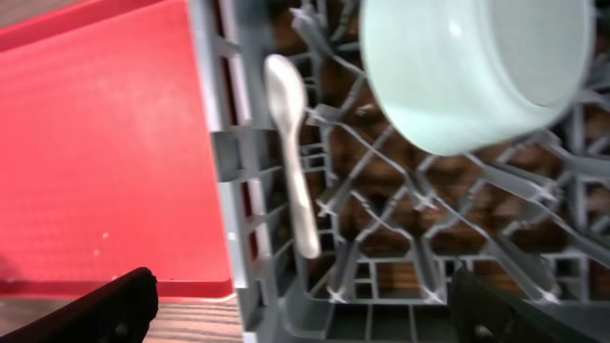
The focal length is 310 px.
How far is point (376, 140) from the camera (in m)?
0.243
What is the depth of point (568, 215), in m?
0.211
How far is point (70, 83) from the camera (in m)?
0.335
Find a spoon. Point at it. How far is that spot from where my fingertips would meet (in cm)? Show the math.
Where the fingertips would meet: at (301, 284), depth: about 9.5 cm
Spoon: at (287, 95), depth: about 22.1 cm
Forward = object depth - fingertip depth = 22.1 - 9.5 = 12.6 cm
Right of the fingertips: about -1.0 cm
Down from the fingertips: about -8.8 cm
Straight-line distance = sqrt(forward^2 + right^2 + down^2) = sqrt(12.6^2 + (-1.0)^2 + (-8.8)^2) = 15.4 cm
